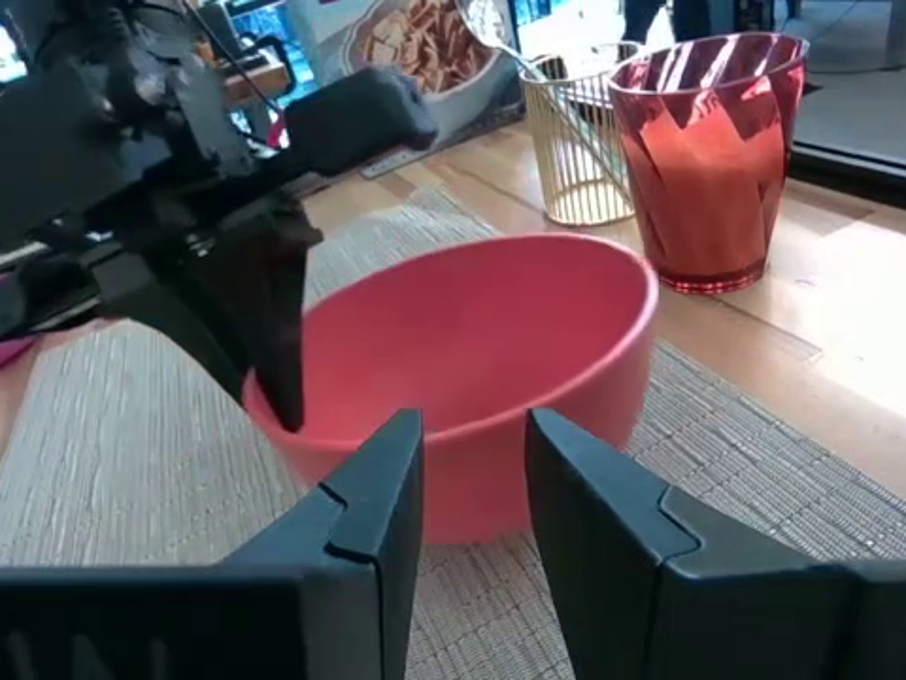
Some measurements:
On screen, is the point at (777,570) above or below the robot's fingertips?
below
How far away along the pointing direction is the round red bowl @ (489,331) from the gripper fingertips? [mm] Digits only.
181
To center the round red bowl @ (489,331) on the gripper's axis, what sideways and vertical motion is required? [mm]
17 to the right and 42 down
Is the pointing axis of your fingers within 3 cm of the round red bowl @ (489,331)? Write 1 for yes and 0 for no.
0
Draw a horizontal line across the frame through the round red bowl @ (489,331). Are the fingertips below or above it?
below
